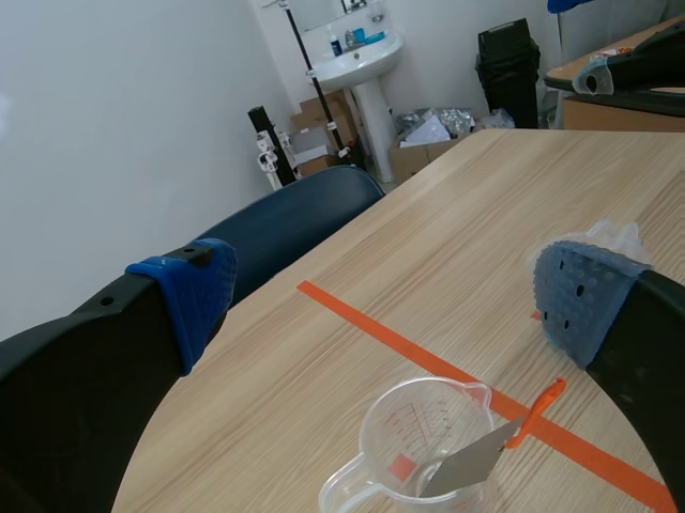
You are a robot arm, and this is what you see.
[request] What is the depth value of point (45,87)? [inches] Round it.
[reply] 42 in
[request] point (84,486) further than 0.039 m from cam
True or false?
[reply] True
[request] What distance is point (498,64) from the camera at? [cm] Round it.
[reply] 223 cm
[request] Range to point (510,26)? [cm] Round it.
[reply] 216 cm
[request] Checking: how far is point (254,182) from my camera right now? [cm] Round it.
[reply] 193 cm
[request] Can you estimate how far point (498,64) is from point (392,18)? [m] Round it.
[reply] 0.61 m
